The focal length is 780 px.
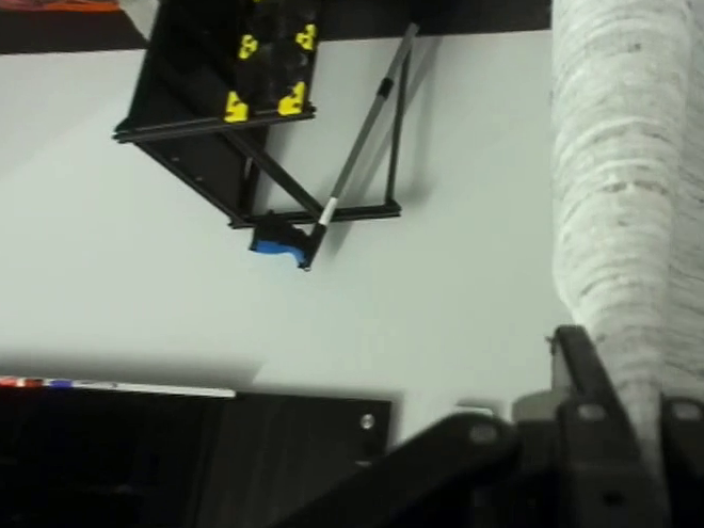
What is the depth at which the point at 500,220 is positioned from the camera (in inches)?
66.85

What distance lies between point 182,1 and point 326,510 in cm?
180.3

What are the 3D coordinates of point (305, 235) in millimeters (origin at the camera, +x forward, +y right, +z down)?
(1763, -100, -64)

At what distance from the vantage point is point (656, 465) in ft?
0.381

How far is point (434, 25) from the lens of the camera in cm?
203.2

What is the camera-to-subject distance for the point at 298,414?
1.605 metres

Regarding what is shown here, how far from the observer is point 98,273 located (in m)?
1.927

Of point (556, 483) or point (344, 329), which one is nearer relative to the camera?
point (556, 483)

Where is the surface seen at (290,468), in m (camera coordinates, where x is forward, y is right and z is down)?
(1.555, -0.118, 0.403)

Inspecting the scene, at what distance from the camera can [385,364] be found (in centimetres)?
161.7

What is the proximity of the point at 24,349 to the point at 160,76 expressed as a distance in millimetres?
708

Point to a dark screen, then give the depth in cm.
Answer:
(26, 521), 167.2 cm

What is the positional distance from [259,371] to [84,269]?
0.544m

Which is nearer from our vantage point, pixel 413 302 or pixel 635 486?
pixel 635 486

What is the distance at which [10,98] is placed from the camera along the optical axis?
2.250m

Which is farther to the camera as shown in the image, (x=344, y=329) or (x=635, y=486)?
(x=344, y=329)

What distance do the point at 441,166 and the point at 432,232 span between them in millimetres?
175

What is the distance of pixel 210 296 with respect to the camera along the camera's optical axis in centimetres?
181.6
